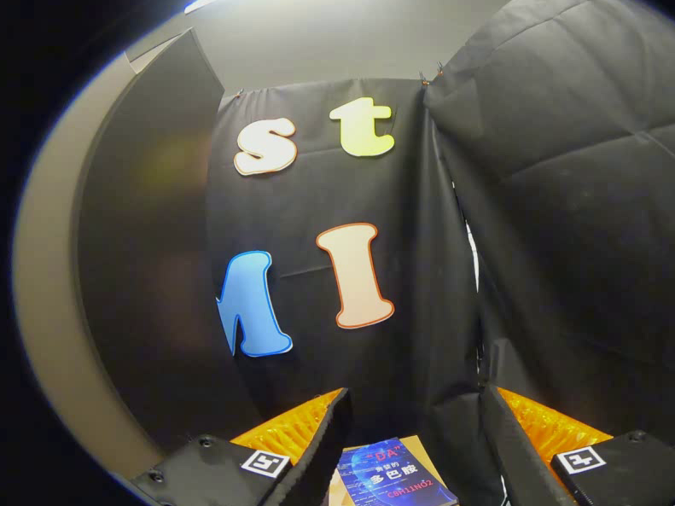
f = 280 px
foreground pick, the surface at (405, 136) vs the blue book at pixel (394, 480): the blue book at pixel (394, 480)
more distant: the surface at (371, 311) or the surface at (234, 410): the surface at (371, 311)
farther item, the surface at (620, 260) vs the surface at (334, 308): the surface at (334, 308)
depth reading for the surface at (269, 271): 73.9 centimeters
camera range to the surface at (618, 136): 18.3 centimeters
